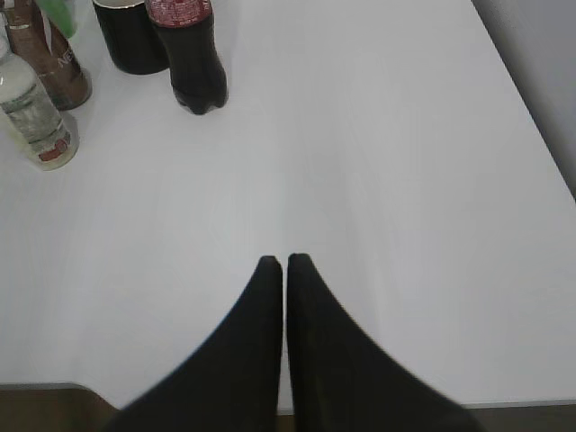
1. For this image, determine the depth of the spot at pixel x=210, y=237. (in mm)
It's about 402 millimetres away.
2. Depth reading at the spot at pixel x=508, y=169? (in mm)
417 millimetres or so.
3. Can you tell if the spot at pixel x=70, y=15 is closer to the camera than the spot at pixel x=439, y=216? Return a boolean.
false
